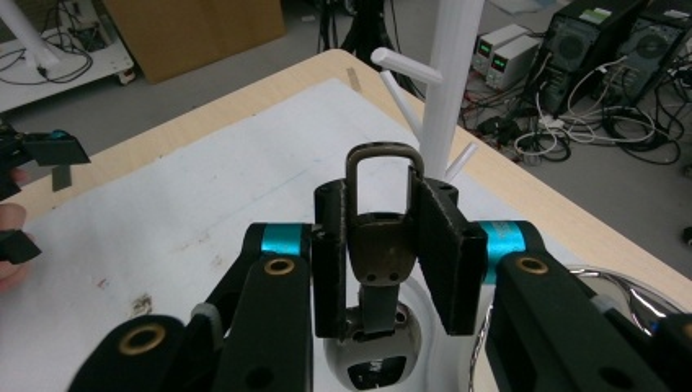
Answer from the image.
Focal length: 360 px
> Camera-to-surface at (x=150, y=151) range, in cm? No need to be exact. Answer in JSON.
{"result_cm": 47}
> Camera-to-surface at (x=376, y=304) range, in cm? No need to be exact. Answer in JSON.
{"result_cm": 12}
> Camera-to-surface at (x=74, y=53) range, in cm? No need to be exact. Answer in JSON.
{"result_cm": 171}
